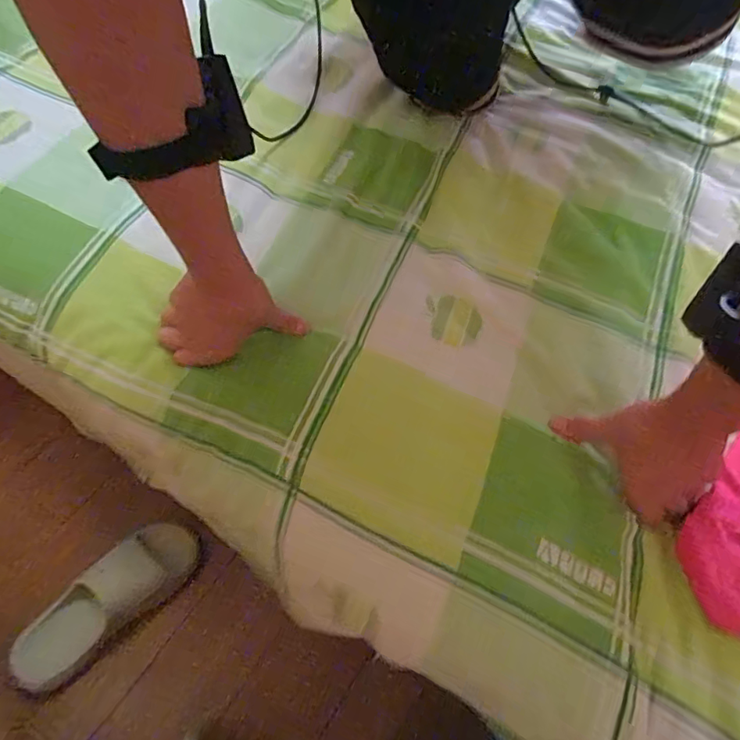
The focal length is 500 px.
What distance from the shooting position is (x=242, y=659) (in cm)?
74.0

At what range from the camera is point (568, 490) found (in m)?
0.438

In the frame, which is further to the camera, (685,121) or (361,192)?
(685,121)

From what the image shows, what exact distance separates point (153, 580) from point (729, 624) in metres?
0.710

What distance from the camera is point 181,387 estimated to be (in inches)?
18.62

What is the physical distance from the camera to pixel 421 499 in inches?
16.50

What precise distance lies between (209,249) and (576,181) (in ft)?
1.541

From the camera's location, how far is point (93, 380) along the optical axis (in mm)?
480

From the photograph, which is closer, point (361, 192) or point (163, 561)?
point (361, 192)

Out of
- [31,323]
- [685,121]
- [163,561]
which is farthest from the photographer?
[163,561]

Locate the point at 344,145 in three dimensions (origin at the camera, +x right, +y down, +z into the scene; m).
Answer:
(-0.034, -0.290, 0.654)

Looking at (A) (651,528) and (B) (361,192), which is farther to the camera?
(B) (361,192)

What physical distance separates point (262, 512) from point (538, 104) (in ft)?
2.083

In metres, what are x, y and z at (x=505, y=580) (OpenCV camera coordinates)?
(0.105, 0.163, 0.387)

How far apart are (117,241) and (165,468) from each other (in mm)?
246

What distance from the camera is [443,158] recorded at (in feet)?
2.128

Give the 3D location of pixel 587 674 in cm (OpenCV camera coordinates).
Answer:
(15.9, 22.4, 36.7)

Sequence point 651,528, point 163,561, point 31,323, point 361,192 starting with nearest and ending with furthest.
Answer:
point 651,528 < point 31,323 < point 361,192 < point 163,561

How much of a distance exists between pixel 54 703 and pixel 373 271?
710mm

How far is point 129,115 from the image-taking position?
1.035 ft

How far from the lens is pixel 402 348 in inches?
19.68

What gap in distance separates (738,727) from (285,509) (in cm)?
35.9

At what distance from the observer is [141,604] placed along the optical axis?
72.7cm
